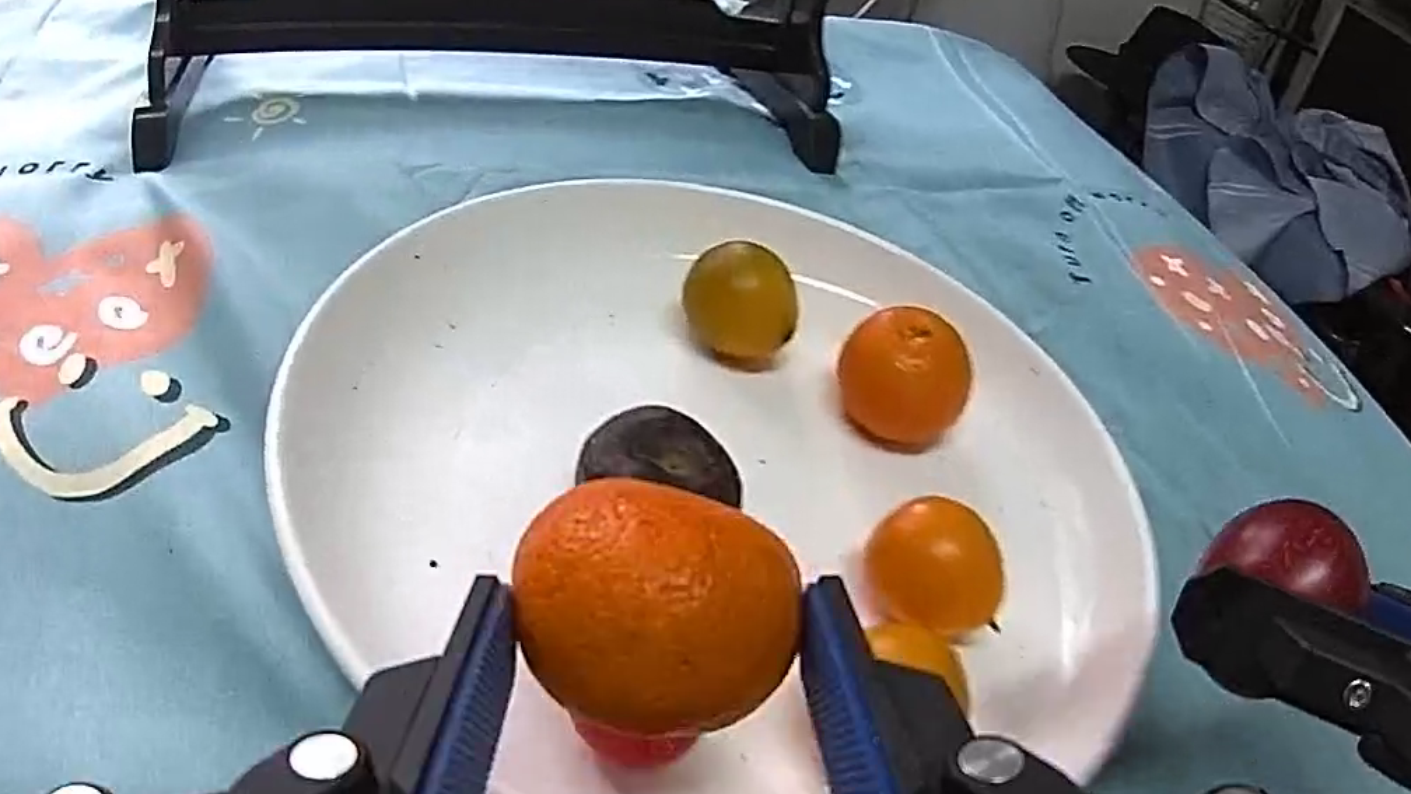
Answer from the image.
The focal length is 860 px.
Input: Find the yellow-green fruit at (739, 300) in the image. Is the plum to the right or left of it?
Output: Right.
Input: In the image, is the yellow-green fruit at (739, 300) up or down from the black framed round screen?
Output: Down.
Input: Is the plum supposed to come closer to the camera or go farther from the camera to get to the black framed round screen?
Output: Farther.
